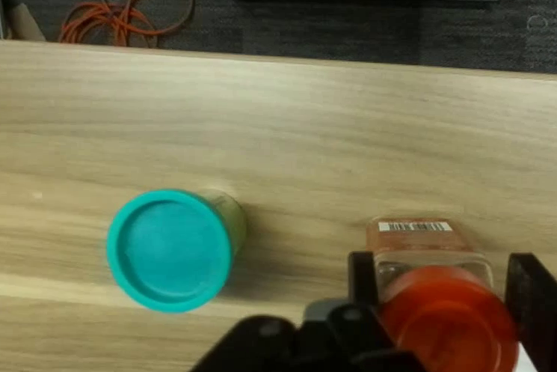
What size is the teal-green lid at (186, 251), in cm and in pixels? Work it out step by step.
Real span: about 5.1 cm
Opposite edges: (107, 251), (231, 251)
Span in pixels = 231 - 107 = 124 px
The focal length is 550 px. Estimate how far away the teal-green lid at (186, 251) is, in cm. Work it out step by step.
Depth = focal length * real span / span in pixels = 550 * 5.1 / 124 = 22.6 cm
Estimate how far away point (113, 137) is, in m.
0.270
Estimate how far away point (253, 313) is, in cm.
27.9
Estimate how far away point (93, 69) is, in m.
0.265
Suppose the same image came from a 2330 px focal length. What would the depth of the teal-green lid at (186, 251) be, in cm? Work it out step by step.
Depth = focal length * real span / span in pixels = 2330 * 5.1 / 124 = 95.8 cm
